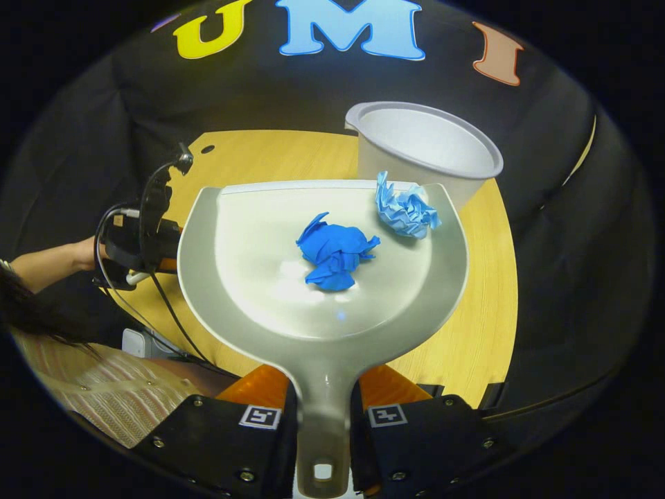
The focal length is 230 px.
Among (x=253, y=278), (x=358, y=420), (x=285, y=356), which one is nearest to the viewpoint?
(x=358, y=420)

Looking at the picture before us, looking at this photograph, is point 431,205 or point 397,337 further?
point 431,205

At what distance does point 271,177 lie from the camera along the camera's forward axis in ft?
1.506

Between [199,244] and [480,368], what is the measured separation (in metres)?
0.444

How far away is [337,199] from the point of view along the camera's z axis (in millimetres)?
172

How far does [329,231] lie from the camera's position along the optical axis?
0.149 metres

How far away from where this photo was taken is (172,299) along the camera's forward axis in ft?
1.085

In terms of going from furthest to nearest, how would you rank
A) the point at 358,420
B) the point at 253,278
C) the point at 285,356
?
1. the point at 253,278
2. the point at 285,356
3. the point at 358,420

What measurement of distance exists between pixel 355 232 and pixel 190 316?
13.68 inches

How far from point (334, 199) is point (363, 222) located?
30 millimetres

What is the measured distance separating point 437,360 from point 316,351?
10.74 inches

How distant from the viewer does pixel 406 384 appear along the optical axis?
0.085 metres

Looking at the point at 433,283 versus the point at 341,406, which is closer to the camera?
the point at 341,406

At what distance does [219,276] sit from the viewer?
0.483 feet

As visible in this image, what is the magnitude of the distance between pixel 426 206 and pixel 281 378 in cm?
15.8

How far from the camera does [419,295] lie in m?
0.145

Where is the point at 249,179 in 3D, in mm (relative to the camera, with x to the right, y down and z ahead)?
(-188, -181, 457)

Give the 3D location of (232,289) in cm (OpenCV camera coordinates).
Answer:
(-7.2, 3.2, 14.6)

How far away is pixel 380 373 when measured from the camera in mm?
98

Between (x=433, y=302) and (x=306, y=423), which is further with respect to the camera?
(x=433, y=302)

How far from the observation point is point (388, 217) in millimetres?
155

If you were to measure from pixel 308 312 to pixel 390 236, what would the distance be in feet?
0.287

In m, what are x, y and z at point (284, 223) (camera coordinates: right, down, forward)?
(-0.037, -0.023, 0.167)
